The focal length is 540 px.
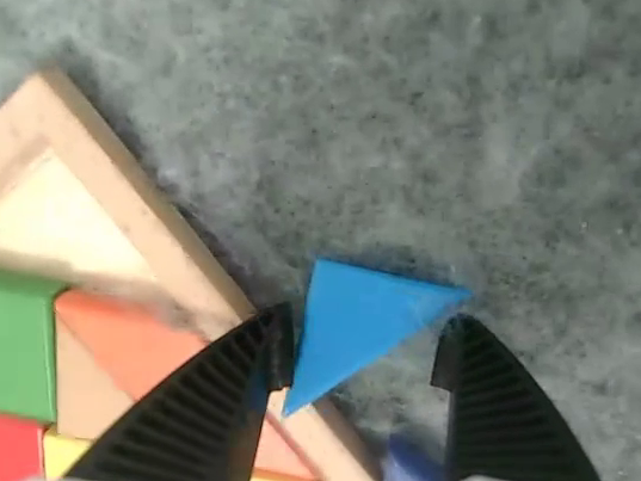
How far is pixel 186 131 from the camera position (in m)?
0.12

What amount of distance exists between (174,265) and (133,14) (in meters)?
0.06

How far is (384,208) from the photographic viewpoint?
0.12 m

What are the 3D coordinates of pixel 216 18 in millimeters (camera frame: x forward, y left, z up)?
(115, 22, 47)

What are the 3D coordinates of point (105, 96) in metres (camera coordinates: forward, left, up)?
(0.124, 0.049, 0.033)

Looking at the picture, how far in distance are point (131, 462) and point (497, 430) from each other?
5.8cm

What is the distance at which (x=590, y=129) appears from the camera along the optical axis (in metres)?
0.11

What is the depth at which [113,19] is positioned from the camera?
0.12 metres

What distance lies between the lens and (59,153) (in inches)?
4.75

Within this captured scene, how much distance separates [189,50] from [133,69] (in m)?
0.01

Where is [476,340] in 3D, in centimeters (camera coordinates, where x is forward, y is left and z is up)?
(11.2, -3.3, -2.1)

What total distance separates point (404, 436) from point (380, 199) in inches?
2.39

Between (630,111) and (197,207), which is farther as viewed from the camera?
(197,207)

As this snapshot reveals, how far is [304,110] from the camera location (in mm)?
117

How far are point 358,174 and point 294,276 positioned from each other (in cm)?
2.9

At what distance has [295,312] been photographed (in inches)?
5.17

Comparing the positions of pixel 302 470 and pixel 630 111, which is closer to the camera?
pixel 630 111

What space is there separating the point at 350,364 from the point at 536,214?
0.172 feet

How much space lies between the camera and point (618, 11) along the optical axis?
0.327ft

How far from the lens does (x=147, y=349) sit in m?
0.13
